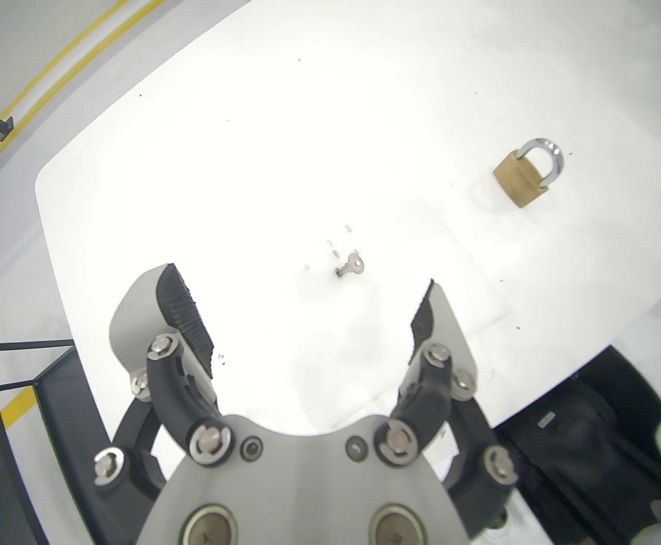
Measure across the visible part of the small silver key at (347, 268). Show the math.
True size ≈ 2.8 cm
Endpoints: (337, 275), (361, 259)
Apparent size = √((361 − 337)² + (275 − 259)²) = 29 px
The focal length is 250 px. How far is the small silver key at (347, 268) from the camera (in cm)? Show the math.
Depth = focal length × true size ÷ apparent size = 250 × 2.8 ÷ 29 = 24.1 cm
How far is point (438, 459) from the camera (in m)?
0.210
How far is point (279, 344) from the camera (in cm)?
24.9
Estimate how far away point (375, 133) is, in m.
0.263
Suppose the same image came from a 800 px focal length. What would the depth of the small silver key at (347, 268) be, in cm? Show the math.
Depth = focal length × true size ÷ apparent size = 800 × 2.8 ÷ 29 = 77.2 cm
